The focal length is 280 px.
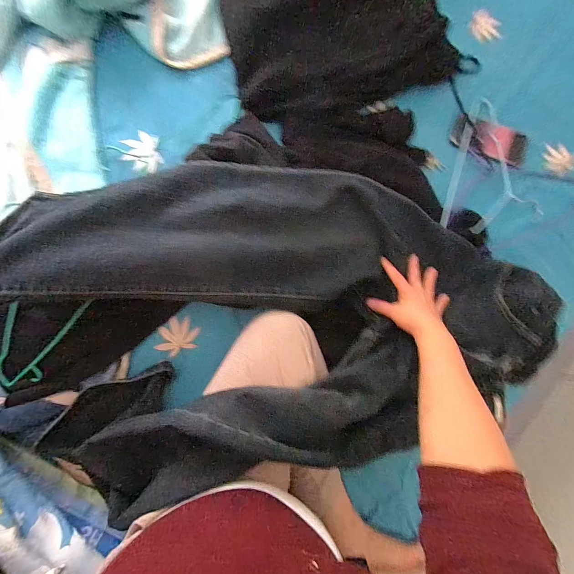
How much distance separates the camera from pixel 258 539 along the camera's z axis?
1.249 ft

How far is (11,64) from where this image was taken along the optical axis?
20.02 inches

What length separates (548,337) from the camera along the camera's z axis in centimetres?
47.8

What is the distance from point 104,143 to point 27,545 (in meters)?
0.627

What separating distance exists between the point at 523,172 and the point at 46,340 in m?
0.932

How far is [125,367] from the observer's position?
0.486 meters

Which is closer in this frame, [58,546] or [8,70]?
[58,546]

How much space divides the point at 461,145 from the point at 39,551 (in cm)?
95.4

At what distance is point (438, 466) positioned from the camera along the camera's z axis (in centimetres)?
28.5

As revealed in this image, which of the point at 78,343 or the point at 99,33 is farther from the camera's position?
the point at 99,33

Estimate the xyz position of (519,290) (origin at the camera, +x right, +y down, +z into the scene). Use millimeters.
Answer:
(394, 7, 474)

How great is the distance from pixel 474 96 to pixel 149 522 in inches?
37.13

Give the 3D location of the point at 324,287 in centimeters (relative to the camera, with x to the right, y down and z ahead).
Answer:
(6.7, 0.1, 50.7)

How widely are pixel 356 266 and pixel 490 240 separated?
0.947 ft

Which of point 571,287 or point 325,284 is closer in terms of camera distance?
point 325,284

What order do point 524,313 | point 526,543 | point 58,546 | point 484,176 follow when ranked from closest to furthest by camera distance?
point 526,543, point 58,546, point 524,313, point 484,176

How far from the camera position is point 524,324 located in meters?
0.473

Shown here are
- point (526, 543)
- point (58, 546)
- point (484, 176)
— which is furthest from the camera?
point (484, 176)

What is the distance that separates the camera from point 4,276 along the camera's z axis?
0.372 m

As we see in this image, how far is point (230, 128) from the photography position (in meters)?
0.535

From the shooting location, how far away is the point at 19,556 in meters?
0.365

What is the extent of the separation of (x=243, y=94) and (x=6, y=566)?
0.805m

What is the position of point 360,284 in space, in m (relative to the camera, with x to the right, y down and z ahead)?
(0.131, -0.004, 0.502)
